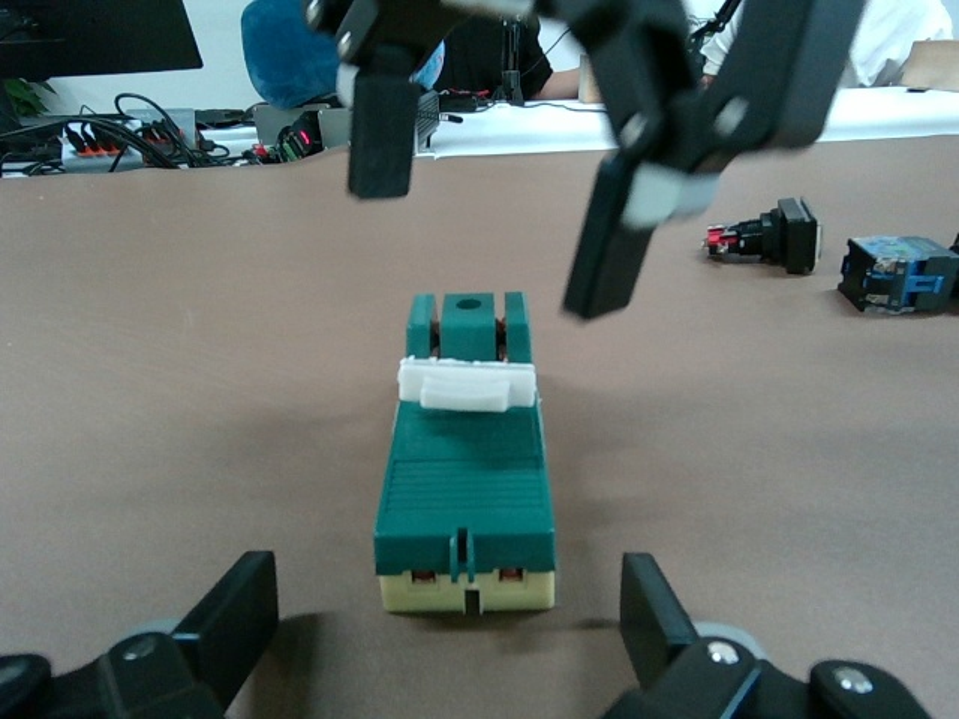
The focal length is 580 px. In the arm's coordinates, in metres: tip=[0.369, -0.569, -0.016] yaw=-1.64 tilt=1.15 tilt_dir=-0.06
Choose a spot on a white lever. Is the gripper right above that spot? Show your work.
White lever: at (466, 385)
Going straight down, the gripper lands at: (447, 585)
Offset right in the image: about 0.008 m
Offset up in the image: about 0.020 m
Image right, in the arm's axes = (cos(yaw), sin(yaw)) = (cos(-1.64), sin(-1.64)) = (-0.069, -0.998)
Image up, in the arm's axes = (-sin(yaw), cos(yaw)) = (0.998, -0.069)
Move = offset right * image right + offset up * image up = 0.008 * (-0.069, -0.998) + 0.020 * (0.998, -0.069) = (0.019, -0.009) m
New position = tip + move = (0.369, -0.569) + (0.019, -0.009) = (0.388, -0.578) m
Distance to move = sqrt(0.019^2 + (-0.009)^2) = 0.021 m
Lined up (within 0.02 m)? 0.021 >= 0.02, so no
